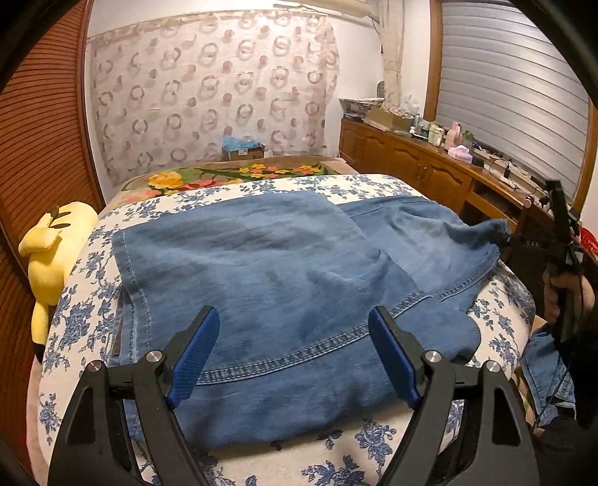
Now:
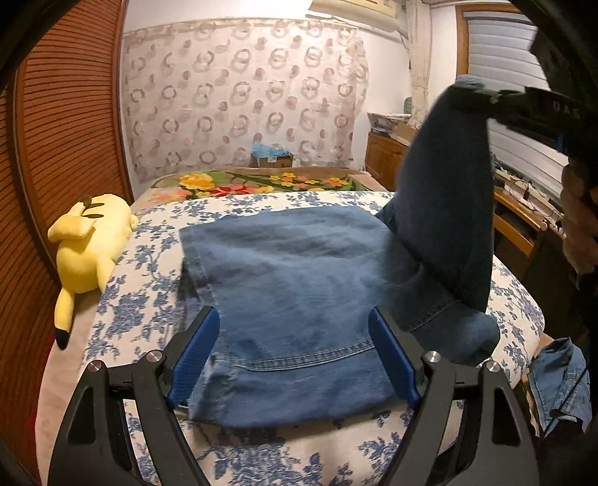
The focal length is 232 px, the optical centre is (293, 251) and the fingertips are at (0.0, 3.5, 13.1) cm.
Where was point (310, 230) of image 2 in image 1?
[249, 221]
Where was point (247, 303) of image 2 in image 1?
[177, 307]
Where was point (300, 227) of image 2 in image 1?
[238, 219]
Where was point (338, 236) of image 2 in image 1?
[281, 226]
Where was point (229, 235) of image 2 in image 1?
[161, 234]
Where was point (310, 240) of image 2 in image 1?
[247, 232]
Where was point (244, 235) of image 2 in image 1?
[177, 233]
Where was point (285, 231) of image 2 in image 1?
[221, 224]
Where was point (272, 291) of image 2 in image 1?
[201, 293]
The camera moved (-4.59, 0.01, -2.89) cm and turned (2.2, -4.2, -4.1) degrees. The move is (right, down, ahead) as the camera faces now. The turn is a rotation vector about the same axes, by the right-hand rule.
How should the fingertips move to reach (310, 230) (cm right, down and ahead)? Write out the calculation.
In image 1: (249, 221)
Lens distortion: small
Without the rotation = (249, 221) rotated by (-2.2, 4.2, 4.1) degrees = (268, 228)
Parallax in x = 268 - 310 = -42 px
Pixels from centre = 268 - 293 = -25 px
Depth = (focal length × move right - pixels from centre × move ahead) / parallax = (232 × (-4.59) - (-25) × (-2.89)) / (-42) = (-1064.88 - 72.25) / (-42) = -1137.13 / (-42) = 27.1 cm
Right of the camera = (x - centre x) × depth / focal length = (310 - 293) × 27.1 / 232 = 2.0 cm
Down from the camera = (y - centre y) × depth / focal length = (230 - 251) × 27.1 / 232 = -2.5 cm
Offset = (right, down, depth) - fingertips = (2.0, -2.5, 27.1) - (0.0, 3.5, 13.1) = (2.0, -6.0, 14.0) cm
Between the fingers? no
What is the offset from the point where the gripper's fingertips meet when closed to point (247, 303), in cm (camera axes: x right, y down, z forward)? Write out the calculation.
In image 1: (177, 307)
Lens distortion: too large to triangulate
Estimated depth ≈ 20.3 cm
Right of the camera = (x - centre x) × depth / focal length = (247 - 293) × 20.3 / 232 = -4.0 cm
Down from the camera = (y - centre y) × depth / focal length = (303 - 251) × 20.3 / 232 = 4.6 cm
Offset = (right, down, depth) - fingertips = (-4.0, 4.6, 20.3) - (0.0, 3.5, 13.1) = (-4.0, 1.1, 7.2) cm
Between the fingers? no
